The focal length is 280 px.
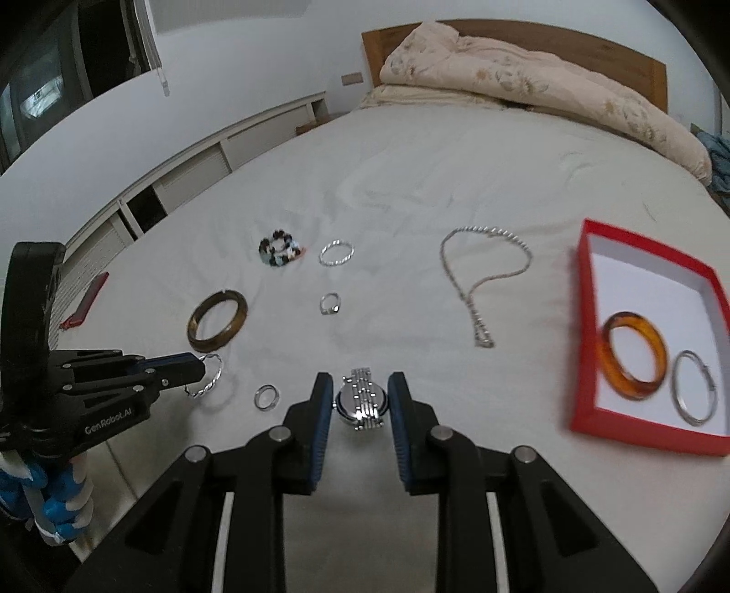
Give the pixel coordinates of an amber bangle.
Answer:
(632, 356)

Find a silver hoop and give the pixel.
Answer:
(694, 392)

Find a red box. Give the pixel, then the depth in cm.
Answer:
[589,319], 15.0 cm

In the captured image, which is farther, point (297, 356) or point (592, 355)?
point (297, 356)

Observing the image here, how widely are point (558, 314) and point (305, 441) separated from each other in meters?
0.207

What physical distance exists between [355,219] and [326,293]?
0.130m

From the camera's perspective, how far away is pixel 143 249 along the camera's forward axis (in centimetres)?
51.8

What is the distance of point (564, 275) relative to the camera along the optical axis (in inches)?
8.18

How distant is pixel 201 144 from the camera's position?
43.21 inches

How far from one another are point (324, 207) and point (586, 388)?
0.373m

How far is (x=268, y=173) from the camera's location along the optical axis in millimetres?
617

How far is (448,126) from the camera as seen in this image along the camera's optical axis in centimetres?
64.3

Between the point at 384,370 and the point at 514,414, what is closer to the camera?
the point at 514,414

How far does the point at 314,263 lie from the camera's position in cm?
29.1

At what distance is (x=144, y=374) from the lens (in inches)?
5.12

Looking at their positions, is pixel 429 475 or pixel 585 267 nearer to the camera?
pixel 429 475

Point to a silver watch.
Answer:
[363,402]

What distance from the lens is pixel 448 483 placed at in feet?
0.193

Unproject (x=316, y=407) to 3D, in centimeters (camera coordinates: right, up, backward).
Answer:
(-1.5, -3.5, -9.1)

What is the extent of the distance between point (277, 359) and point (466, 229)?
0.229 metres

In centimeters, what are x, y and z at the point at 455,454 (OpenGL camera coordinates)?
(2.6, -4.1, -6.7)
